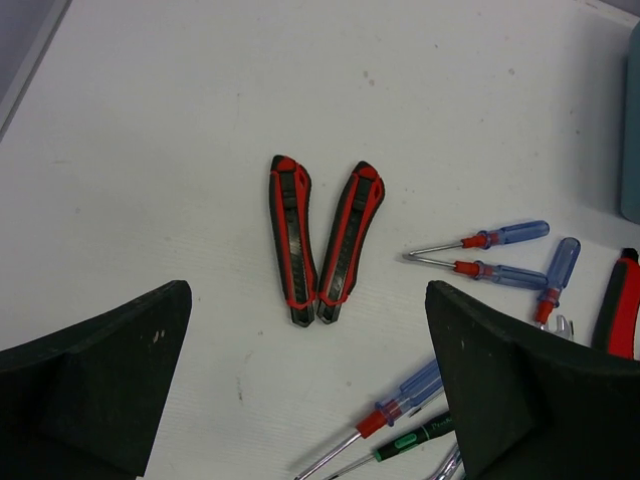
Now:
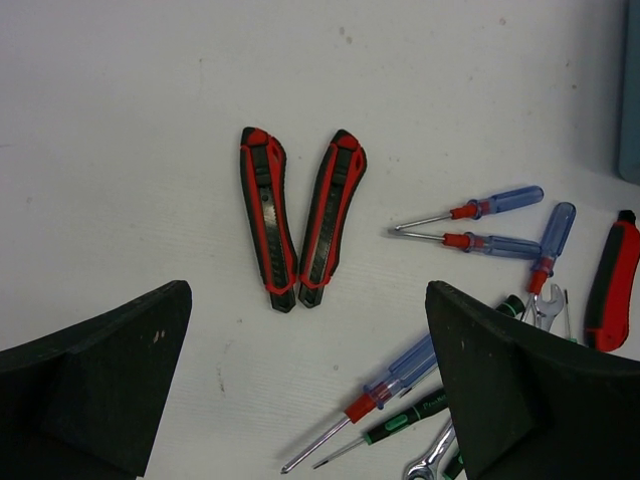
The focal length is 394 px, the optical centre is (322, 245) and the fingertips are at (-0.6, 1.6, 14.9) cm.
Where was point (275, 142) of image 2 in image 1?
[302, 169]
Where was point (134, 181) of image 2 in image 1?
[171, 199]
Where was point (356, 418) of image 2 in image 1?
[366, 433]
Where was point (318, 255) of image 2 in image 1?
[337, 275]
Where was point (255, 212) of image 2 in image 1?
[281, 233]
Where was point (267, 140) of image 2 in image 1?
[295, 167]
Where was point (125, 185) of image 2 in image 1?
[163, 202]
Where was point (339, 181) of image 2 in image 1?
[358, 207]
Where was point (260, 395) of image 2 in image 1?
[276, 405]
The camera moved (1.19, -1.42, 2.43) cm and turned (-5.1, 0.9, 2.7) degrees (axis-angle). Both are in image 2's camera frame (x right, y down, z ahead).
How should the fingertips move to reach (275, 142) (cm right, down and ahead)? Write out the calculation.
In image 1: (302, 169)
Lens distortion: small
With the camera's turn undone = (302, 169) rotated by (5.1, -0.9, -2.7) degrees = (291, 133)
Disparity in x = 291 - 275 = 16 px
Pixels from centre = 291 - 322 = -31 px
Depth = (focal length * move right - pixels from centre * move ahead) / disparity = (394 * 1.19 - (-31) * 2.43) / 16 = (468.86 - (-75.33)) / 16 = 544.19 / 16 = 34.0 cm
Right of the camera = (x - centre x) * depth / focal length = (275 - 322) * 34.0 / 394 = -4.1 cm
Down from the camera = (y - centre y) * depth / focal length = (142 - 245) * 34.0 / 394 = -8.9 cm
Offset = (right, down, depth) - fingertips = (-4.1, -8.9, 34.0) - (-0.6, 1.6, 14.9) = (-3.5, -10.5, 19.1) cm
Between the fingers? no
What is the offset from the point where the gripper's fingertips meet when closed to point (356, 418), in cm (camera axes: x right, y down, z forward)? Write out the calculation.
In image 1: (366, 433)
Lens distortion: small
With the camera's turn undone = (366, 433) rotated by (5.1, -0.9, -2.7) degrees = (366, 389)
Disparity in y = 389 - 418 = -29 px
Pixels from centre = 389 - 245 = 144 px
Depth = (focal length * move down - pixels from centre * move ahead) / disparity = (394 * (-1.42) - 144 * 2.43) / (-29) = (-559.48 - 349.92) / (-29) = -909.4 / (-29) = 31.4 cm
Right of the camera = (x - centre x) * depth / focal length = (356 - 322) * 31.4 / 394 = 2.7 cm
Down from the camera = (y - centre y) * depth / focal length = (418 - 245) * 31.4 / 394 = 13.8 cm
Offset = (right, down, depth) - fingertips = (2.7, 13.8, 31.4) - (-0.6, 1.6, 14.9) = (3.3, 12.2, 16.5) cm
Between the fingers? no
